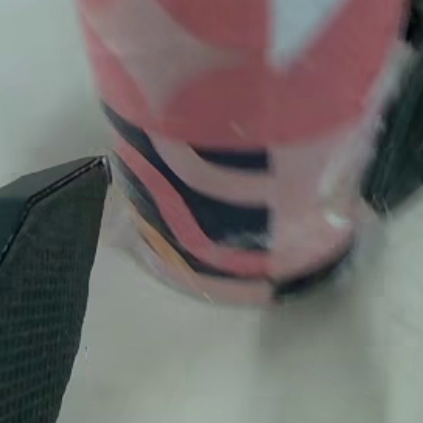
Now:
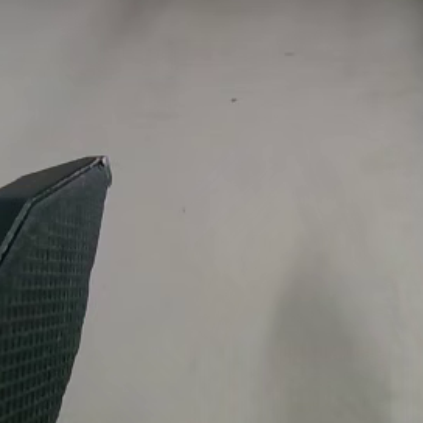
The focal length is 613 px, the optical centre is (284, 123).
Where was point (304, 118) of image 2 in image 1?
hidden
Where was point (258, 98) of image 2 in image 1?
hidden
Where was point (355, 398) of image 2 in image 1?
[362, 245]
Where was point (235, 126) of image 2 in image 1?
hidden
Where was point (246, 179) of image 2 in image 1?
hidden
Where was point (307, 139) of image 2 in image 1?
hidden
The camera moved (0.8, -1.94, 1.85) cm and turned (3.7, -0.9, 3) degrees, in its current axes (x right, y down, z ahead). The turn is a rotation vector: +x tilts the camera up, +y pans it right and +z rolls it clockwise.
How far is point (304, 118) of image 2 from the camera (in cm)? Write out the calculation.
Match in image 1: hidden, so can't triangulate
Estimated depth ~ 20.7 cm
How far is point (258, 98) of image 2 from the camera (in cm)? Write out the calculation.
Match in image 1: hidden, so can't triangulate
Estimated depth ~ 21.7 cm
